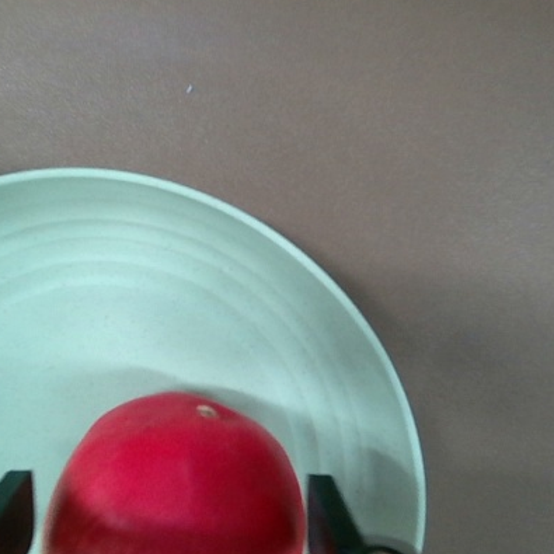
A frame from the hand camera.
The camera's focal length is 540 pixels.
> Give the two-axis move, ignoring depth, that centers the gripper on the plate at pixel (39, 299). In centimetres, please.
5.2 cm to the left, 5.3 cm up
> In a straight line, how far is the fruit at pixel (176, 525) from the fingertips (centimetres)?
Approx. 3.6 cm
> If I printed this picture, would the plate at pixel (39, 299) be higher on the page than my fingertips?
Yes
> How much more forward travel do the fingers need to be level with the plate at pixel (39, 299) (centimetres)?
Approx. 4.5 cm
